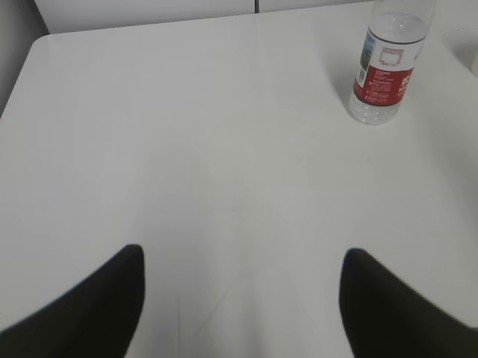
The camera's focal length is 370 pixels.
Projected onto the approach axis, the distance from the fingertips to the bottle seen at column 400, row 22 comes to 311 millimetres.
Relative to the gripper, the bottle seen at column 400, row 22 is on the right.
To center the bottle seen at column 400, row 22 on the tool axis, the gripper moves 163 millimetres right and 74 millimetres up.
